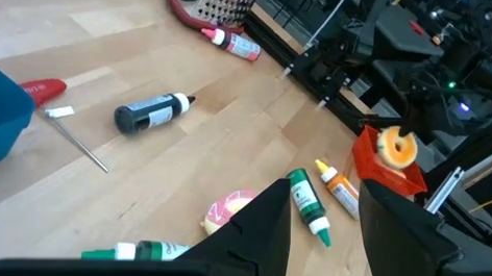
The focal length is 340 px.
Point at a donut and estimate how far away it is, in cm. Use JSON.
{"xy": [397, 147], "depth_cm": 66.9}
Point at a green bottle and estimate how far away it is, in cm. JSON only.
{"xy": [306, 200], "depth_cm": 48.8}
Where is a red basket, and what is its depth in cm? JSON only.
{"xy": [409, 185], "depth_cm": 68.2}
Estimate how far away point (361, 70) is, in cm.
103.5
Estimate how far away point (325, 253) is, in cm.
48.4
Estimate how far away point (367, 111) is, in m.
0.892
